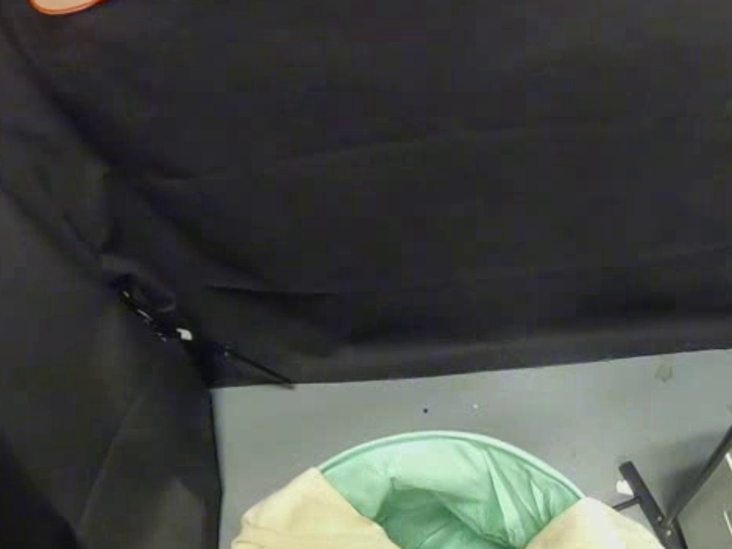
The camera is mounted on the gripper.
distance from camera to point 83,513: 0.725 metres
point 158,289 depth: 0.957 metres
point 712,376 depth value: 0.925 metres
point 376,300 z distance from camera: 0.962 metres
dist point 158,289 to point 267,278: 0.241 metres
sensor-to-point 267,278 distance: 0.931 metres
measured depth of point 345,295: 0.956 metres
